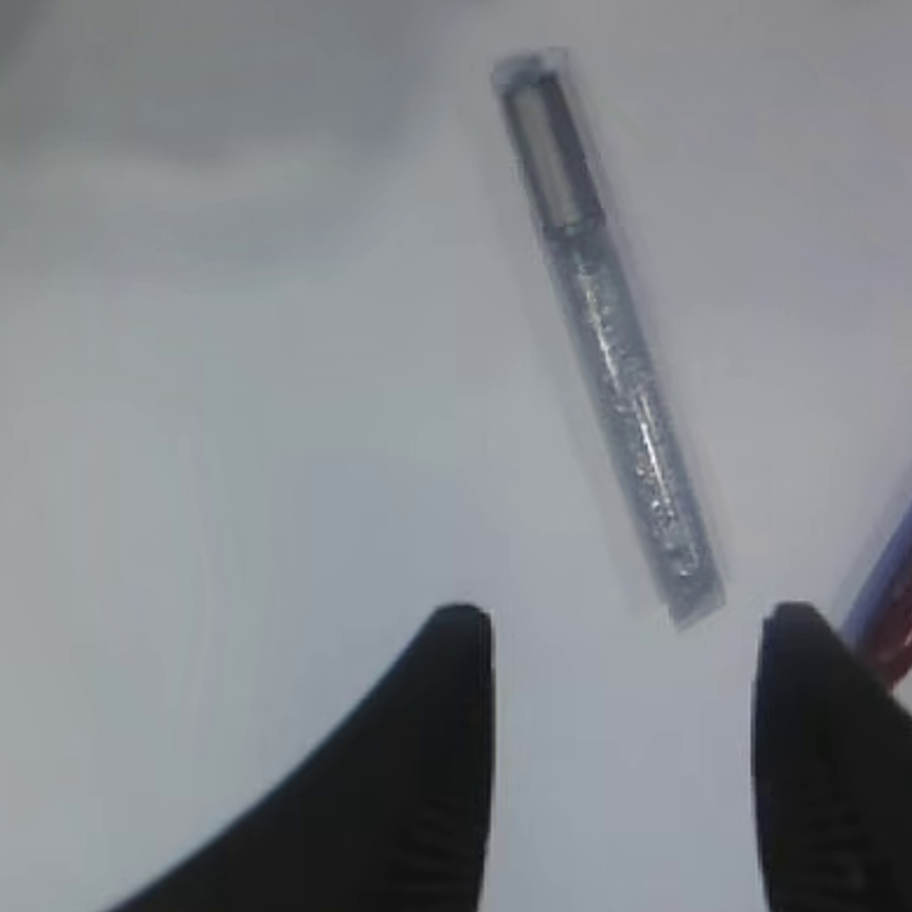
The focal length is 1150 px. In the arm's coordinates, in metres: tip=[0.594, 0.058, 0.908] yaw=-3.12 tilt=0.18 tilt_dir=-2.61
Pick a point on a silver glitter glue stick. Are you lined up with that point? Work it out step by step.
Silver glitter glue stick: at (576, 239)
Where the gripper would land: (522, 352)
Error right in the image ~ 0.011 m
Error up in the image ~ 0.025 m
Image right, in the arm's axes = (cos(yaw), sin(yaw)) = (cos(-3.12), sin(-3.12)) = (-1.000, -0.022)
Image up, in the arm's axes = (-sin(yaw), cos(yaw)) = (0.022, -1.000)
Move = error right * image right + error up * image up = 0.011 * (-1.000, -0.022) + 0.025 * (0.022, -1.000) = (-0.010, -0.025) m
New position = tip + move = (0.594, 0.058) + (-0.010, -0.025) = (0.584, 0.033) m
Distance to move = sqrt((-0.010)**2 + (-0.025)**2) = 0.027 m
Lined up (within 0.02 m)? 0.027 >= 0.02, so no
